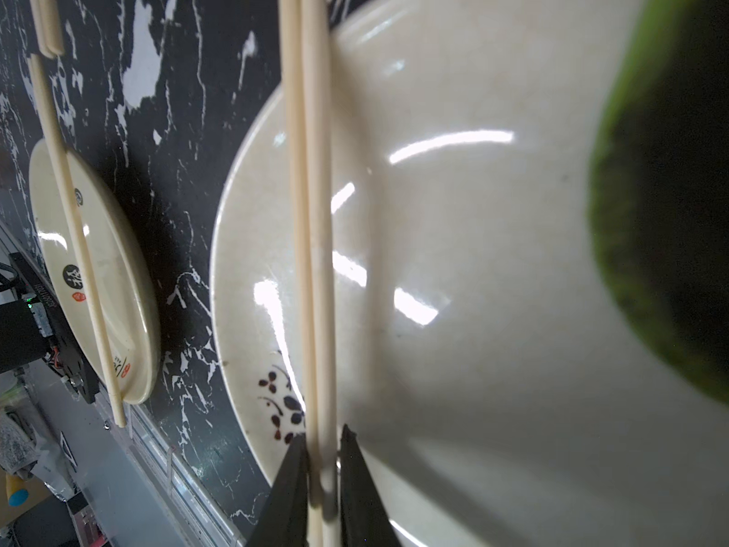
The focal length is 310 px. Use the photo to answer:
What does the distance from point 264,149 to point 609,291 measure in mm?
72

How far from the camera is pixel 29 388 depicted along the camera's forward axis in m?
0.53

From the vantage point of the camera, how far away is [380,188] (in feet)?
0.23

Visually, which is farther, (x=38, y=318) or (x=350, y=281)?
(x=38, y=318)

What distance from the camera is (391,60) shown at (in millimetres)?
55

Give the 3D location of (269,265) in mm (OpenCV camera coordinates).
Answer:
(-28, -2, 85)

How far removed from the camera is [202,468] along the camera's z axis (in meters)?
0.19

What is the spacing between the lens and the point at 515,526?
80 millimetres

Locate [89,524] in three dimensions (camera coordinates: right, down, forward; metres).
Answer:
(-0.546, 0.465, 0.532)

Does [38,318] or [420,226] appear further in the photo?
[38,318]

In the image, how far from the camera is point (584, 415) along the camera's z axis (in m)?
0.07

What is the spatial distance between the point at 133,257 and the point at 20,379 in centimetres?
75.4

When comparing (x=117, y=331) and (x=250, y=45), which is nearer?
(x=250, y=45)

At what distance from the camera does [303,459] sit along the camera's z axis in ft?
0.26

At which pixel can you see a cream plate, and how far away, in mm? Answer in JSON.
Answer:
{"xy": [491, 246], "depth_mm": 65}

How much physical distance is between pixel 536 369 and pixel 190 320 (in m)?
0.15

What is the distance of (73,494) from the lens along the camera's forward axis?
1.735ft

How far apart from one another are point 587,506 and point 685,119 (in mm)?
70
